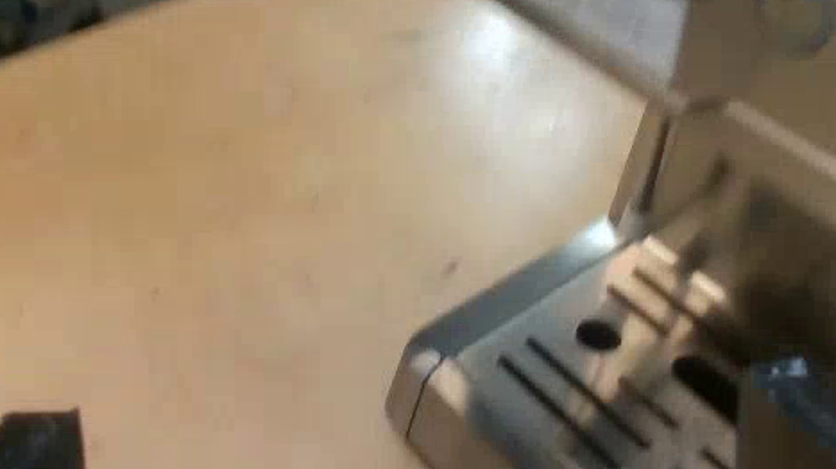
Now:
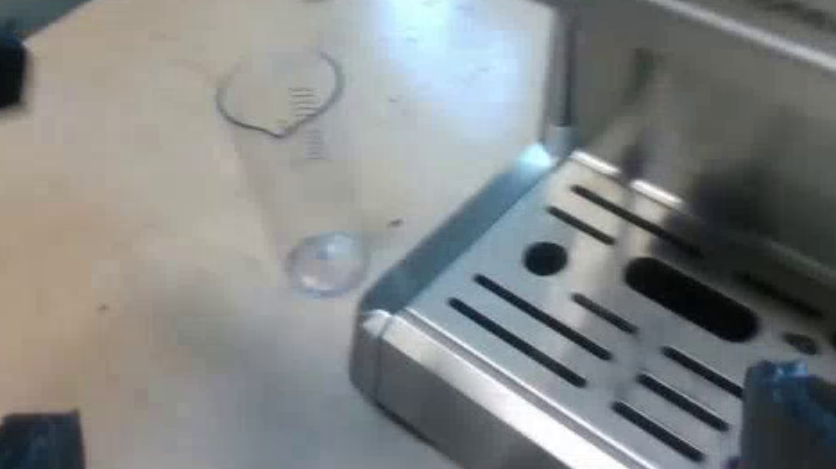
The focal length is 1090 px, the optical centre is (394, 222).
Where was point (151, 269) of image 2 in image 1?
[208, 265]
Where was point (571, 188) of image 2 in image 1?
[633, 271]
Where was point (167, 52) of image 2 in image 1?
[257, 57]
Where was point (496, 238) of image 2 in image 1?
[554, 305]
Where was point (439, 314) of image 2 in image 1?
[487, 367]
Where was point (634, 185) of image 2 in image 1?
[692, 278]
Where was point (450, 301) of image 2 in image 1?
[499, 358]
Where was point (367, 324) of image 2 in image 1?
[416, 363]
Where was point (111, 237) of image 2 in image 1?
[176, 226]
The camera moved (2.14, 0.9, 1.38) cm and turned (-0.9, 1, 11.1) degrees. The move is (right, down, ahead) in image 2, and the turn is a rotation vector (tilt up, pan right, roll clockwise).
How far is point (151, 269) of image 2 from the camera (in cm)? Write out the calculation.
In image 1: (208, 265)
Lens distortion: small
Corrected for the turn = (208, 265) rotated by (0.9, -1, -11.1) degrees = (199, 285)
Disparity in x = 199 - 151 = 48 px
Pixels from centre = 199 - 394 = -195 px
Depth = (focal length * move right - pixels from centre * move ahead) / disparity = (1090 * 2.14 - (-195) * 1.38) / 48 = (2332.6 - (-269.1)) / 48 = 2601.7 / 48 = 54.2 cm
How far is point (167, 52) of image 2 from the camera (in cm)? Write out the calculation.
In image 1: (257, 57)
Lens distortion: small
Corrected for the turn = (257, 57) rotated by (0.9, -1, -11.1) degrees = (206, 71)
Disparity in x = 206 - 167 = 39 px
Pixels from centre = 206 - 394 = -188 px
Depth = (focal length * move right - pixels from centre * move ahead) / disparity = (1090 * 2.14 - (-188) * 1.38) / 39 = (2332.6 - (-259.44)) / 39 = 2592.04 / 39 = 66.5 cm
